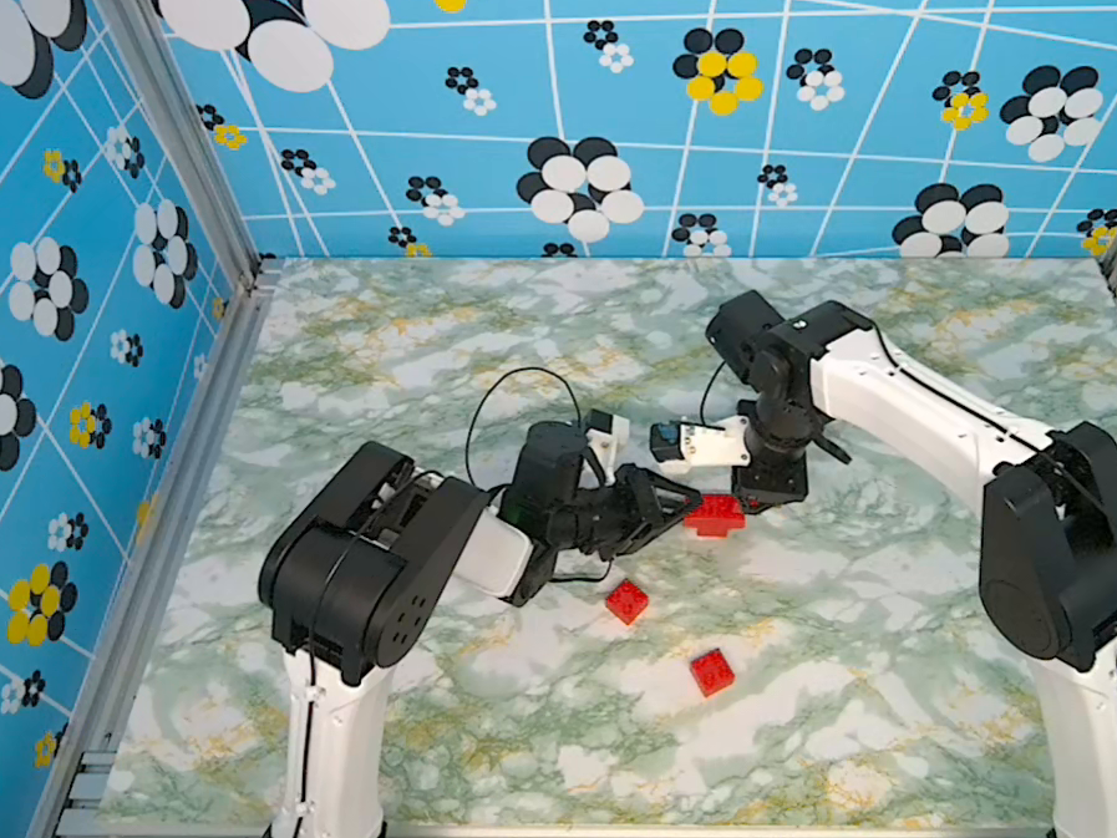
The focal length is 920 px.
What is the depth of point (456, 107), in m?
1.082
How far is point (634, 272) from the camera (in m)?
1.223
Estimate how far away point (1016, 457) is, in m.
0.567
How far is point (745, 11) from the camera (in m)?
0.991
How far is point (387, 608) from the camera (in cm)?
53.3
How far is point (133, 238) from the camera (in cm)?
101.8
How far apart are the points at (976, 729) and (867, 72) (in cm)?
70.2
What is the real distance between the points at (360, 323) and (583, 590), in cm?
46.9
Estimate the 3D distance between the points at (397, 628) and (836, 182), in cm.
84.5
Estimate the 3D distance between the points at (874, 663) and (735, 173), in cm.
60.0
